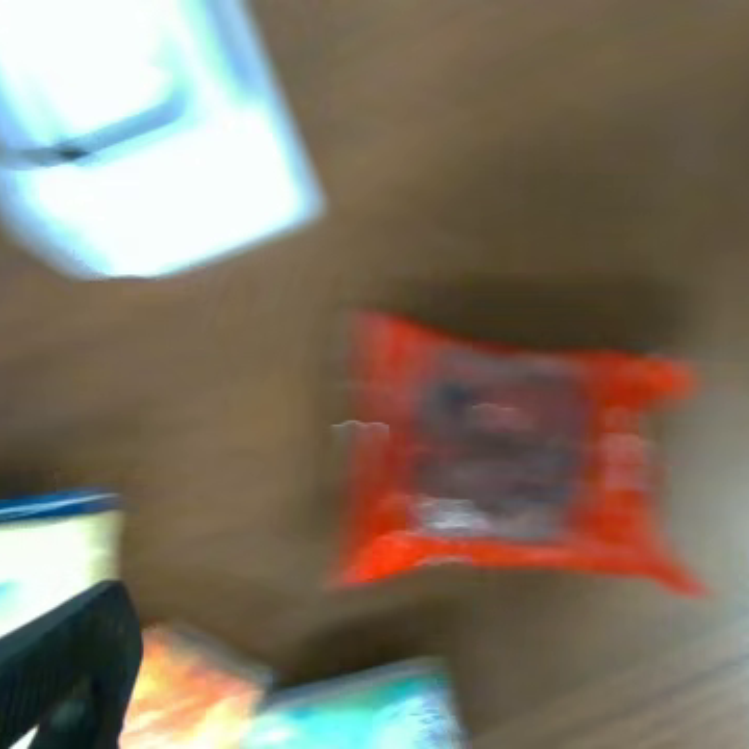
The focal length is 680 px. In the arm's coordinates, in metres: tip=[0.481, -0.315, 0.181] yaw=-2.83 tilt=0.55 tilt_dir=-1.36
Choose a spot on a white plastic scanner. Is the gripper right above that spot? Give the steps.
White plastic scanner: at (119, 125)
Spot straight below the gripper: (442, 498)
Gap right in the image ≈ -0.140 m
Gap up in the image ≈ 0.154 m
Image right, in the arm's axes = (cos(yaw), sin(yaw)) = (cos(-2.83), sin(-2.83)) = (-0.952, -0.307)
Image up, in the arm's axes = (-sin(yaw), cos(yaw)) = (0.307, -0.952)
Move = gap right × image right + gap up × image up = -0.140 × (-0.952, -0.307) + 0.154 × (0.307, -0.952) = (0.181, -0.104) m
Goal = tip + move = (0.481, -0.315) + (0.181, -0.104) = (0.662, -0.419) m
Length of the move = √(0.181² + (-0.104)²) = 0.209 m
Lined up (within 0.02 m)? 0.209 ≥ 0.02, so no
